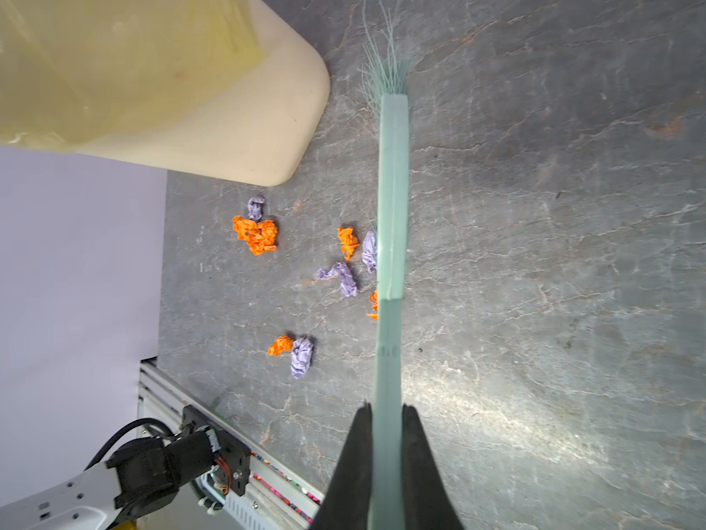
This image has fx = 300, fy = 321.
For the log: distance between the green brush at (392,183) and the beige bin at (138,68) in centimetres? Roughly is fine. Roughly 26 centimeters
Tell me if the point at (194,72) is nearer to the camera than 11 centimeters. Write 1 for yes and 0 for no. 0
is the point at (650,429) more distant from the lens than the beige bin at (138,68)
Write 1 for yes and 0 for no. 0
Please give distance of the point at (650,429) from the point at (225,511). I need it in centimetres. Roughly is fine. Roughly 61 centimeters
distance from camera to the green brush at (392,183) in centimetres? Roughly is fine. Roughly 10 centimeters
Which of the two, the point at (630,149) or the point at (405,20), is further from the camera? The point at (405,20)
